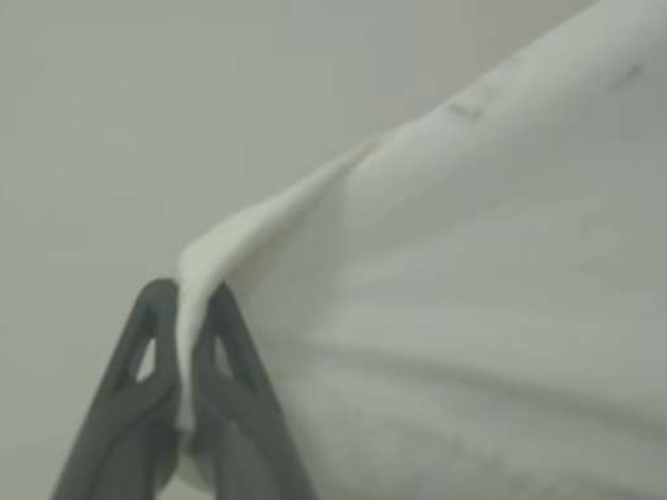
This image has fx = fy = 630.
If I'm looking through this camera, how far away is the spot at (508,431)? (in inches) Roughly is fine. 5 in from the camera.
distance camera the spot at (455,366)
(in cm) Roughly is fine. Depth: 13 cm.
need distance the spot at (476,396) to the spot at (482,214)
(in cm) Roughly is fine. Just about 4 cm.
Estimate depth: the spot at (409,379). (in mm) Close to 128 mm.
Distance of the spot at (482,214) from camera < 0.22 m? yes
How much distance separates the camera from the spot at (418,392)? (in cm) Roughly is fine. It's roughly 13 cm from the lens.
